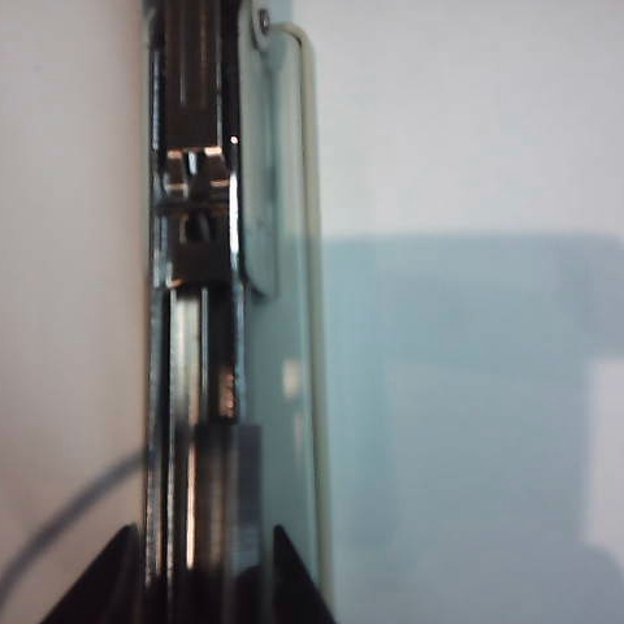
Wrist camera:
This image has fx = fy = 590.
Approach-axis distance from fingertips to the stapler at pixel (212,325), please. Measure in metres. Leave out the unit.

0.022

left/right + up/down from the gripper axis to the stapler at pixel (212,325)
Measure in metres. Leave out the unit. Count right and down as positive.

[0.001, -0.027]

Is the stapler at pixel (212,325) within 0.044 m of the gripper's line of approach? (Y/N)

Y.

